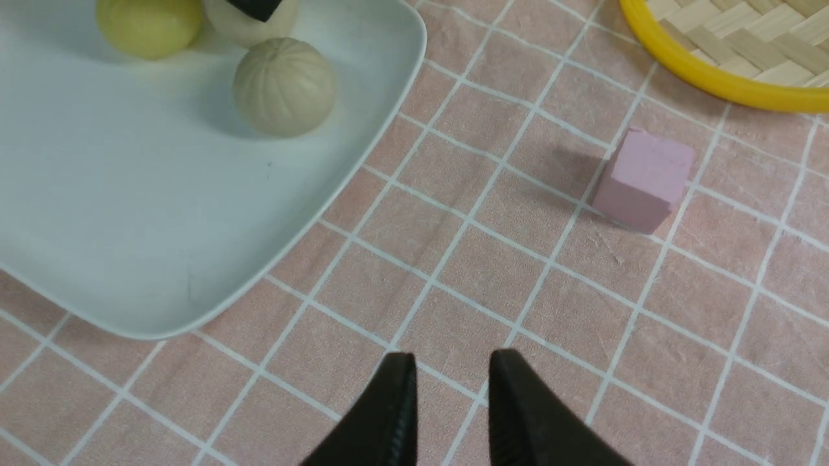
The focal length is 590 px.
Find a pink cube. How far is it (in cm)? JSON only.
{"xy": [640, 191], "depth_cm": 28.5}
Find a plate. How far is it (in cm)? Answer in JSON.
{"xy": [159, 202], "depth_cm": 31.2}
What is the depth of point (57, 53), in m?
0.350
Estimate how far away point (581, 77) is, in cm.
35.2
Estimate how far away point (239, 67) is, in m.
0.307
